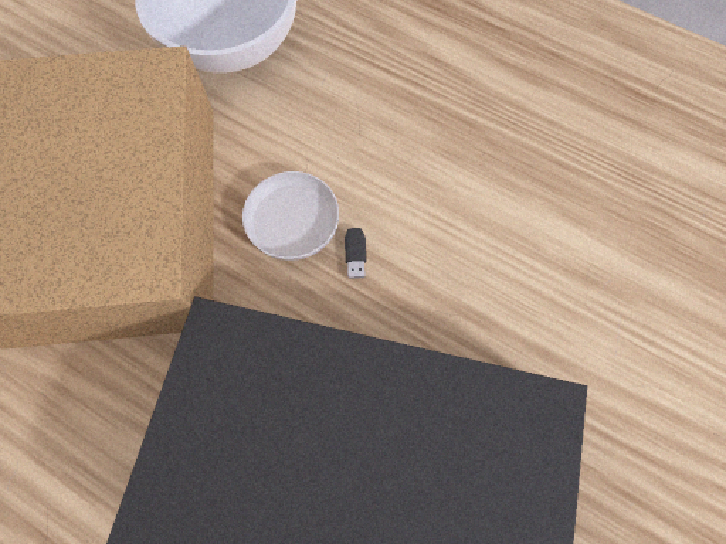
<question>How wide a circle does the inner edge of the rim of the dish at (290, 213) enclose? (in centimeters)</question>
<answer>6.8</answer>
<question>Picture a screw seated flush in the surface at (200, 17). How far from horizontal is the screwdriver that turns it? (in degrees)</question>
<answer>52</answer>
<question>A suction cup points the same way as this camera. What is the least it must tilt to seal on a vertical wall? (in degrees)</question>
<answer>70</answer>
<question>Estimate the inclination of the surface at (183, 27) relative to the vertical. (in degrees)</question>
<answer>47</answer>
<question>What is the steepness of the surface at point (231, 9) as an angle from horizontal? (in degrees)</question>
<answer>37</answer>
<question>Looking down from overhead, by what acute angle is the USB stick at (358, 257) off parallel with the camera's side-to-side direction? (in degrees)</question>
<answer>87</answer>
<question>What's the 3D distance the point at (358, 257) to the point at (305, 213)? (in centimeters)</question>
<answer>5.4</answer>
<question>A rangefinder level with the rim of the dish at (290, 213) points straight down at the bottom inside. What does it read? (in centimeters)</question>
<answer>1.1</answer>
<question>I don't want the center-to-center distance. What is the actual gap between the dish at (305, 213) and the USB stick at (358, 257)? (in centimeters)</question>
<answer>0.8</answer>
